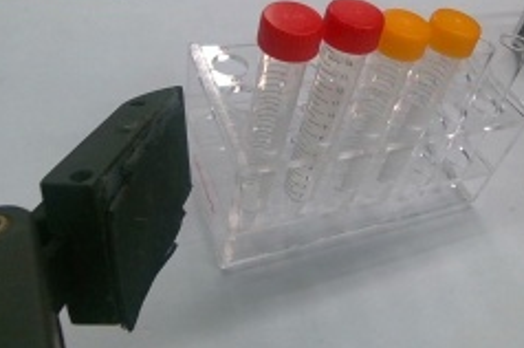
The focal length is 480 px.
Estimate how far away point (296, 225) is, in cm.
23.9
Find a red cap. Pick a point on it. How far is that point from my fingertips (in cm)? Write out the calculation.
Where the fingertips would meet: at (357, 119), depth ≈ 11.2 cm
Red cap: at (351, 16), depth ≈ 16.3 cm
Forward = object depth − fingertip depth = 16.3 − 11.2 = 5.1 cm
Right of the fingertips ≈ 0.3 cm
Down from the fingertips ≈ -3.4 cm
Straight-line distance = √(forward² + right² + down²) = √(5.1² + 0.3² + (-3.4)²) = 6.1 cm
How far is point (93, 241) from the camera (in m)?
0.064
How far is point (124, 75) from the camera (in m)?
0.308
